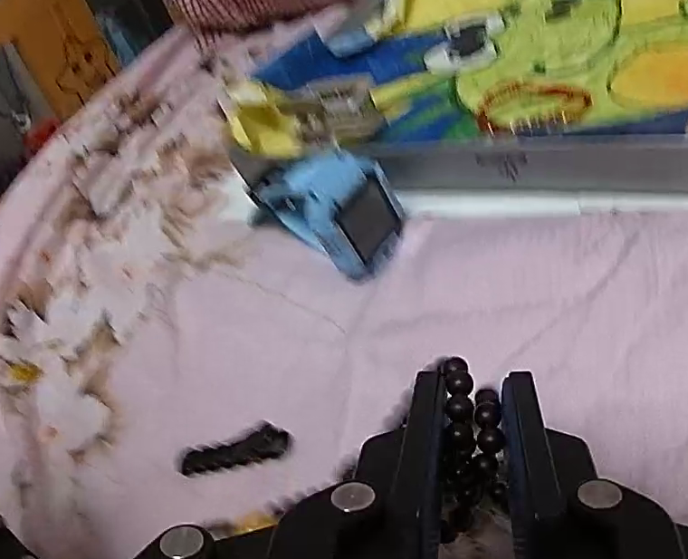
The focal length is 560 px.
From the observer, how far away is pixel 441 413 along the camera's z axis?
0.105 metres

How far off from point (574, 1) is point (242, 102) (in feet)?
0.805

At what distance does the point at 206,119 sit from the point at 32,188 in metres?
0.215

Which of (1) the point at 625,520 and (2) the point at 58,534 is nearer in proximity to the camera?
(1) the point at 625,520

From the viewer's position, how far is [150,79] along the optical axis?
602mm

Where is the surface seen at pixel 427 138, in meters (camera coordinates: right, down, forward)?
(0.046, -0.079, 0.304)

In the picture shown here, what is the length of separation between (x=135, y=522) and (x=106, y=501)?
0.95 inches

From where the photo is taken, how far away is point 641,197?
206 mm

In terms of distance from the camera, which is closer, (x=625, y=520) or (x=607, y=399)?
(x=625, y=520)

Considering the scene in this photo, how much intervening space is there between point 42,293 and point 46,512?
0.209 metres

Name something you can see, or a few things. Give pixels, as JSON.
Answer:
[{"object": "dark bead string", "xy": [466, 432]}]

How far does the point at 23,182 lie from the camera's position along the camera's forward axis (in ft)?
1.747

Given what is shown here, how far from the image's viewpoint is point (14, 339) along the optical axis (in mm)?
344

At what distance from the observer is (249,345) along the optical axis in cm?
25.7

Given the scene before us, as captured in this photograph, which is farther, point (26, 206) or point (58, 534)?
point (26, 206)

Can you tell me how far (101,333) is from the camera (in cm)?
32.0

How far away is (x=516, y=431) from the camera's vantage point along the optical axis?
0.095m

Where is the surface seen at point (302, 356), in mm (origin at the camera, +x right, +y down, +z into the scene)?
(-18, 33, 238)
